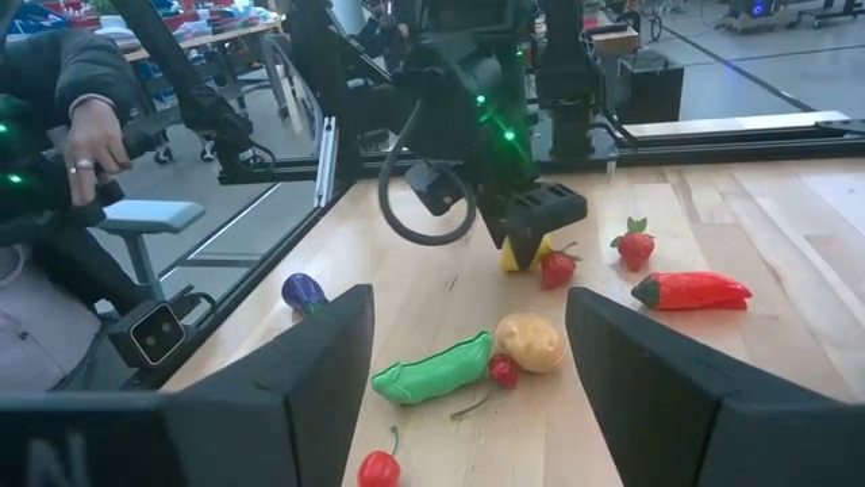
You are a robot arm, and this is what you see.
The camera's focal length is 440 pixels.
Comparing how far the tan potato at pixel (527, 336) and the red strawberry at pixel (560, 263) are from the camera, the nearer is the tan potato.
The vector from the red strawberry at pixel (560, 263) to the tan potato at pixel (527, 336) has a length of 11.4 cm.
Seen from the camera, the pea pod at pixel (419, 380) lies at a depth of 31.3 cm.
A ruler laid along the pea pod at pixel (419, 380) would read about 8.5 cm.
A grasp on the tan potato at pixel (527, 336) requires a jaw opening of about 5.2 cm.
The real width of the pea pod at pixel (419, 380) is roughly 2.9 cm.
